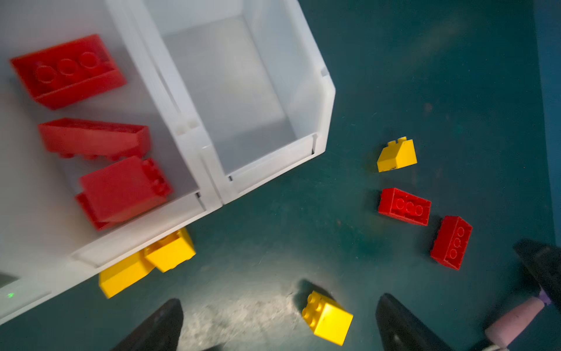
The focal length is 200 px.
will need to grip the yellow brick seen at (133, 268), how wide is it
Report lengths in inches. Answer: 0.8 inches
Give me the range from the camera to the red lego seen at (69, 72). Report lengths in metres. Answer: The depth is 0.156 metres.
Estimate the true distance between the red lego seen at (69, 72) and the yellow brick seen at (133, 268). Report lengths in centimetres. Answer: The distance is about 15.5 centimetres.
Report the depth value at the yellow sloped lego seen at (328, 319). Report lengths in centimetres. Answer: Looks like 20.9 centimetres.
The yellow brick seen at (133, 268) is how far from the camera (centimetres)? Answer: Somewhere near 16.0 centimetres.
